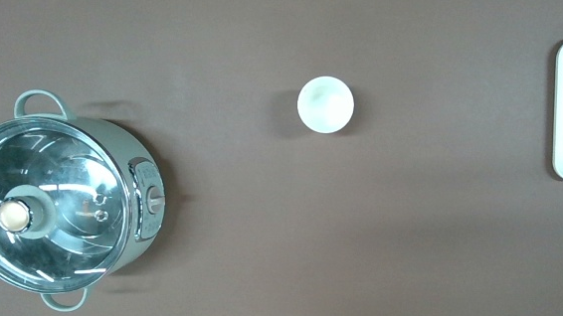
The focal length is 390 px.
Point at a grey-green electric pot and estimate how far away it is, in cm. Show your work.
Pixel: (73, 191)
Edges: (11, 283), (105, 121)
Apparent size = sqrt((105 - 11)**2 + (283 - 121)**2) = 187 px
Real size ~ 26.3 cm
Depth = focal length * real size / apparent size = 390 * 26.3 / 187 = 54.9 cm
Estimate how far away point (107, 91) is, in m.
0.619
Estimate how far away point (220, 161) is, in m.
0.632
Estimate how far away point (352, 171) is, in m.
0.628
